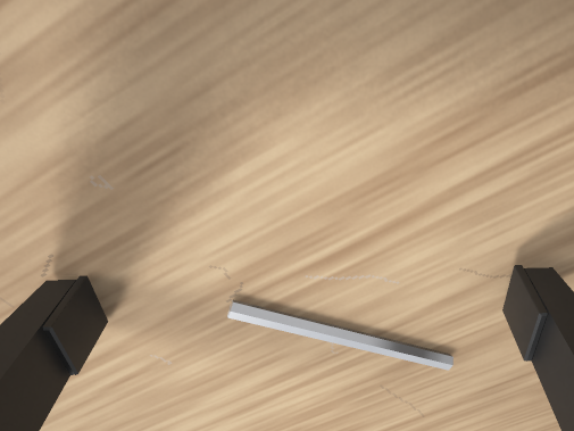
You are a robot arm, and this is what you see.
Operator: What is the lateral distance, with direction, from the gripper tips to the driver bit near (338,334)? Answer in millimetres. Roughly is fine.
Robot: Right 8 mm
Operator: the depth at the driver bit near (338,334)? Answer in millimetres. Roughly is fine.
Robot: 121 mm
